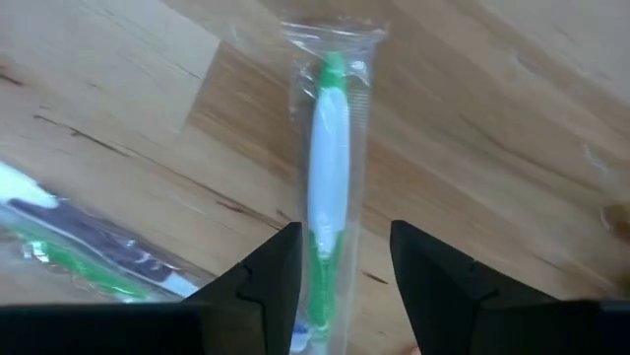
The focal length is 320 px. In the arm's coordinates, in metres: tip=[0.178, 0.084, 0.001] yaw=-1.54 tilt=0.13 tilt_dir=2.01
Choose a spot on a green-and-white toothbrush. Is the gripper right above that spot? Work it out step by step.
Green-and-white toothbrush: at (328, 186)
Going straight down, the gripper lands at: (353, 211)
Gap right in the image ~ -0.009 m
Gap up in the image ~ 0.013 m
Image right, in the arm's axes = (cos(yaw), sin(yaw)) = (cos(-1.54), sin(-1.54)) = (0.031, -1.000)
Image up, in the arm's axes = (-sin(yaw), cos(yaw)) = (1.000, 0.031)
Move = gap right * image right + gap up * image up = -0.009 * (0.031, -1.000) + 0.013 * (1.000, 0.031) = (0.013, 0.009) m
Goal = tip + move = (0.178, 0.084) + (0.013, 0.009) = (0.191, 0.093) m
Distance to move = sqrt(0.013**2 + 0.009**2) = 0.016 m
Lined up (within 0.02 m)? 0.016 < 0.02, so yes
